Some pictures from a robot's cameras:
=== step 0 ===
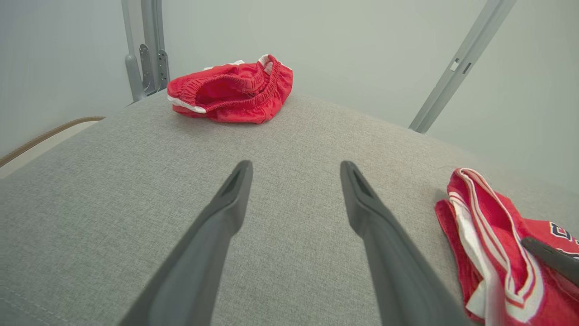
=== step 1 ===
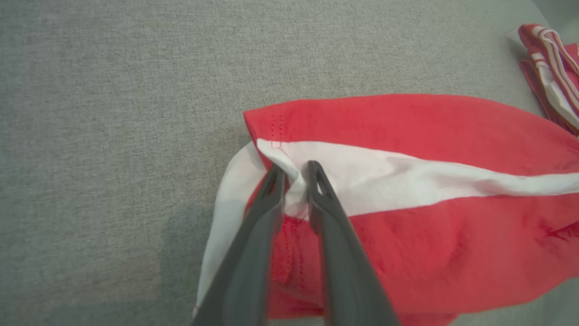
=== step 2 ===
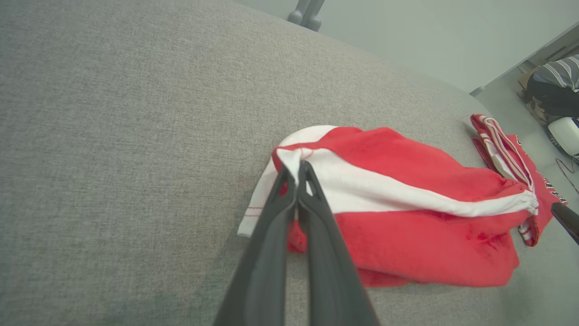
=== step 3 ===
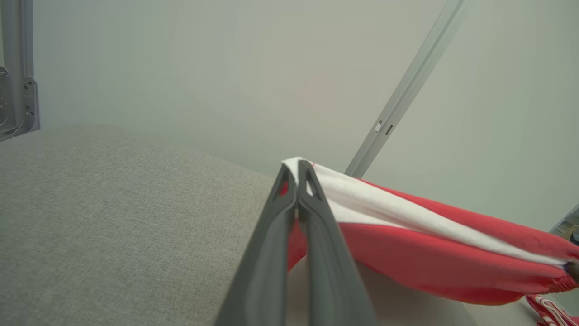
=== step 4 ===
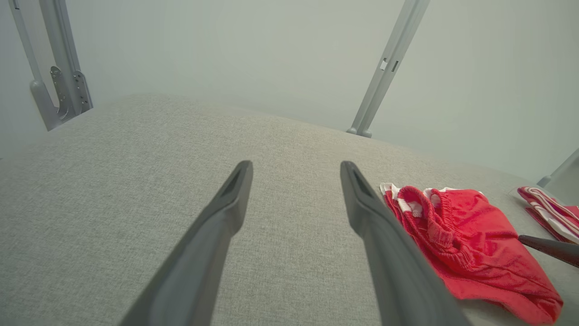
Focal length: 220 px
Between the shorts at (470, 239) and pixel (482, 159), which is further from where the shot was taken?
pixel (482, 159)
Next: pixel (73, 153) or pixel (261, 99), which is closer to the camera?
pixel (73, 153)
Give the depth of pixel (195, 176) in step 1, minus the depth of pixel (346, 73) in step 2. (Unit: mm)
-169 millimeters
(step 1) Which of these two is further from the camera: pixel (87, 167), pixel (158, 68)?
pixel (158, 68)
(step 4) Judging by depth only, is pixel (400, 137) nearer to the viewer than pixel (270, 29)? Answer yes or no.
no
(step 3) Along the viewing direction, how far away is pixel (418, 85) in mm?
606 millimeters
